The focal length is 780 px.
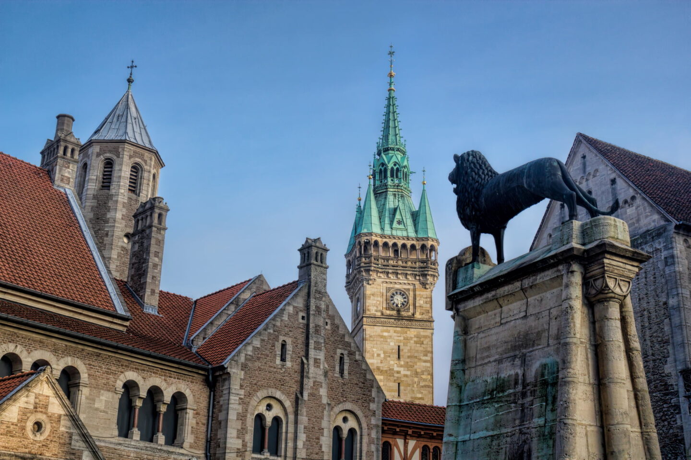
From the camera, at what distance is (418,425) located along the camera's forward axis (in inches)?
1299

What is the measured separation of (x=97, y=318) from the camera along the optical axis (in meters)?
25.6

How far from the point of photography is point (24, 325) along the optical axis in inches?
897

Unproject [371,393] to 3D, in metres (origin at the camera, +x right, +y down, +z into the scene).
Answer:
(1.04, 6.67, 31.89)

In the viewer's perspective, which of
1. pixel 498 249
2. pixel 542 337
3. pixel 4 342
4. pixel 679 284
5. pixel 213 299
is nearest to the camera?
pixel 542 337

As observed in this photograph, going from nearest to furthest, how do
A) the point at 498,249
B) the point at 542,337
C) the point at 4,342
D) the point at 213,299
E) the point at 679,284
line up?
the point at 542,337 < the point at 498,249 < the point at 4,342 < the point at 679,284 < the point at 213,299

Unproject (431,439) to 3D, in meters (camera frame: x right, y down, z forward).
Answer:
(3.64, 8.86, 33.16)

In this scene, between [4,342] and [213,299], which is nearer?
[4,342]

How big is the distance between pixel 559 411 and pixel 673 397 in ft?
60.7

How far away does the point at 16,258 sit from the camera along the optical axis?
2492 cm

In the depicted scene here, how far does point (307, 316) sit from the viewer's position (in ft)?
101

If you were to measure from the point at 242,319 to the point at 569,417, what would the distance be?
2315cm

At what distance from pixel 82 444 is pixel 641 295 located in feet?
63.9

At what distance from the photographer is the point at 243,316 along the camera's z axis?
31.8 meters

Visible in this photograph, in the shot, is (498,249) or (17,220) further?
(17,220)

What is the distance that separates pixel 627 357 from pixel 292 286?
22380 millimetres

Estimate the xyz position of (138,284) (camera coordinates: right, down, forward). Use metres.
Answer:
(-8.35, 2.20, 31.69)

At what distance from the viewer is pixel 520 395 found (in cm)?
1034

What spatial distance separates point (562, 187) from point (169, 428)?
1968 centimetres

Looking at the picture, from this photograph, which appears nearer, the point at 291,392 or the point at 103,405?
the point at 103,405

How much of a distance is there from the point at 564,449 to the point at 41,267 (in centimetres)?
2051

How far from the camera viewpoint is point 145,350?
26.0 meters

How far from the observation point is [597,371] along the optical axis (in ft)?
32.4
